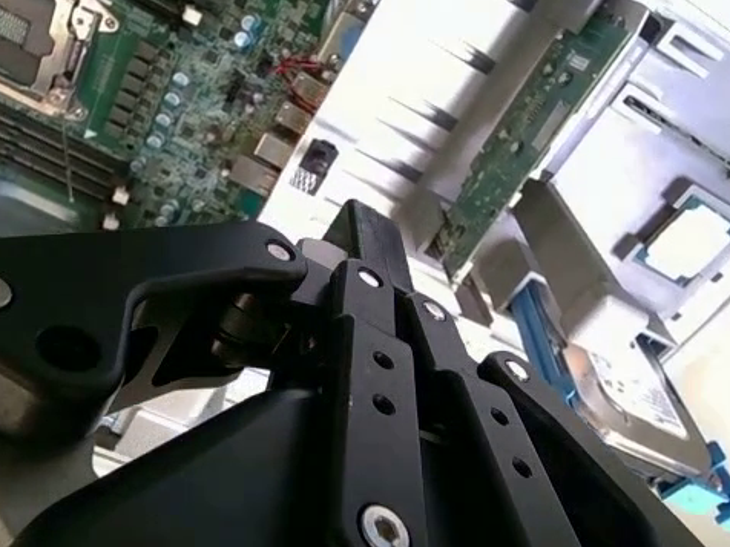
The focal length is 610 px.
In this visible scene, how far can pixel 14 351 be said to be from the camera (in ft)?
0.209

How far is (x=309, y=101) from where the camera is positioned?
1.052 ft

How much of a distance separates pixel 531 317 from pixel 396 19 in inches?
9.18

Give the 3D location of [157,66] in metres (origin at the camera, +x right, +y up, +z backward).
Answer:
(-0.113, 0.113, -0.322)

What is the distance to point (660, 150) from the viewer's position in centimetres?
37.6

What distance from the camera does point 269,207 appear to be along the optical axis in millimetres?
207

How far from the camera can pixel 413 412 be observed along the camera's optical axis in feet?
0.273

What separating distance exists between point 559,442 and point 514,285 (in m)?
0.286

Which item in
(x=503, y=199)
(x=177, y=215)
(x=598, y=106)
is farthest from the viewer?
(x=177, y=215)

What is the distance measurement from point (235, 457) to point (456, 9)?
318 mm

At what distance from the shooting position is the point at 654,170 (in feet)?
1.255

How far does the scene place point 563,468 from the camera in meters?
0.104

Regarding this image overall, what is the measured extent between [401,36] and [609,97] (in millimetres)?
149

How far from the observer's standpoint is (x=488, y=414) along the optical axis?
0.303 ft

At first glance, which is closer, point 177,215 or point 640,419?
point 640,419

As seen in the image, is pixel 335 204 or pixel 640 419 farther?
pixel 335 204

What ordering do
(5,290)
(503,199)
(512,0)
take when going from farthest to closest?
(512,0), (503,199), (5,290)

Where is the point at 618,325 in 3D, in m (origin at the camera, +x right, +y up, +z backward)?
(0.113, -0.023, -0.274)

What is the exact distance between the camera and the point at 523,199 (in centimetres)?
38.7

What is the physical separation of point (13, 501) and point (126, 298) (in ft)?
0.092

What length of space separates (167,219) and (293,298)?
287 millimetres

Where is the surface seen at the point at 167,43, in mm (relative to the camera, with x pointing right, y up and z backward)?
(-105, 123, -316)

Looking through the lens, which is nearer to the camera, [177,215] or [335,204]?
[177,215]
